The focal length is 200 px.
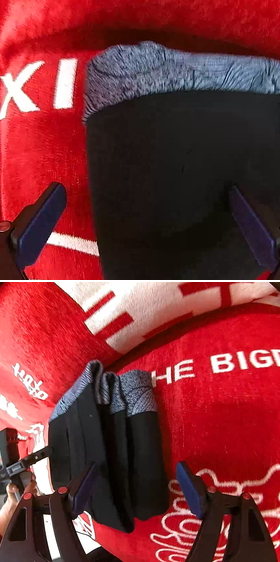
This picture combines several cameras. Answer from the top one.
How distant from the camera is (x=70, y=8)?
0.118 m

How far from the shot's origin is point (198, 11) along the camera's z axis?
0.129m

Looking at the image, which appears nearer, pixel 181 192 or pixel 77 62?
pixel 181 192

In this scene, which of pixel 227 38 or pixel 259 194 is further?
pixel 227 38

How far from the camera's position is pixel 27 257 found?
67 millimetres

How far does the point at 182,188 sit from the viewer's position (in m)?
0.114

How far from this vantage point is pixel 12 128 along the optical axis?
0.550ft

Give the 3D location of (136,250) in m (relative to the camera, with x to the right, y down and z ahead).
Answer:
(-0.002, 0.066, 0.108)

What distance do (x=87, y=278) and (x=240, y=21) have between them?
0.275 metres

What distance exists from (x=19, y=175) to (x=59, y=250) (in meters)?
0.078

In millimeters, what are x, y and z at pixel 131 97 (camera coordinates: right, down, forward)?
(-5, -26, 123)

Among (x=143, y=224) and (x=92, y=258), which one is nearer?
(x=143, y=224)

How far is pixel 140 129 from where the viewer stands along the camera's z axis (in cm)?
11.9

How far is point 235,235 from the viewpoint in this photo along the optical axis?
112 millimetres

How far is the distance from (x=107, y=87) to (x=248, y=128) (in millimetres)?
102

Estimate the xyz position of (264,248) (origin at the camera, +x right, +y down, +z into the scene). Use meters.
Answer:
(0.053, 0.049, 0.066)

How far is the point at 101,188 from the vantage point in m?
0.120

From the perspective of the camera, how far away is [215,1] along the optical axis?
120 mm

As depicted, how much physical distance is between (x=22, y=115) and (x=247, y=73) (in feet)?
0.662

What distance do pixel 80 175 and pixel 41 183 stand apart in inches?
1.51
